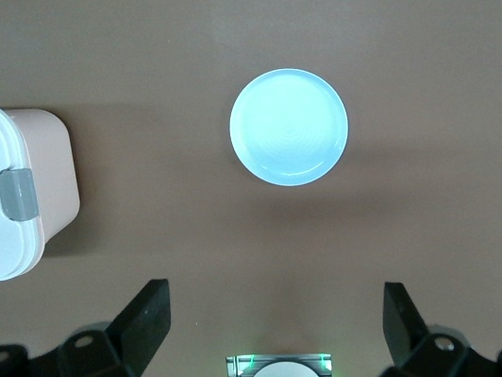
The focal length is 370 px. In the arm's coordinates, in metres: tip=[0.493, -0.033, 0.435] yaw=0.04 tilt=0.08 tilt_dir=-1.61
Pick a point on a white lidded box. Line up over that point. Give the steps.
White lidded box: pixel (29, 194)
Spot straight below the gripper: (296, 142)
Error right in the image: about -0.332 m
Error up in the image: about -0.038 m
Image right, in the arm's axes = (cos(yaw), sin(yaw)) = (cos(0.04), sin(0.04)) = (0.999, 0.040)
Image up, in the arm's axes = (-sin(yaw), cos(yaw)) = (-0.040, 0.999)
Move = error right * image right + error up * image up = -0.332 * (0.999, 0.040) + (-0.038) * (-0.040, 0.999) = (-0.330, -0.051) m
Goal = tip + move = (0.493, -0.033) + (-0.330, -0.051) = (0.163, -0.084) m
Length of the move = sqrt((-0.330)^2 + (-0.051)^2) = 0.334 m
Lined up before the move (within 0.02 m)? 0.334 >= 0.02, so no
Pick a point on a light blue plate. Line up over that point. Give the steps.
Light blue plate: pixel (289, 127)
Spot straight below the gripper: (296, 142)
Error right in the image: about -0.011 m
Error up in the image: about 0.025 m
Image right, in the arm's axes = (cos(yaw), sin(yaw)) = (cos(0.04), sin(0.04)) = (0.999, 0.040)
Image up, in the arm's axes = (-sin(yaw), cos(yaw)) = (-0.040, 0.999)
Move = error right * image right + error up * image up = -0.011 * (0.999, 0.040) + 0.025 * (-0.040, 0.999) = (-0.012, 0.025) m
Goal = tip + move = (0.493, -0.033) + (-0.012, 0.025) = (0.481, -0.008) m
Length of the move = sqrt((-0.012)^2 + 0.025^2) = 0.028 m
Lined up before the move (within 0.02 m)? 0.028 >= 0.02, so no
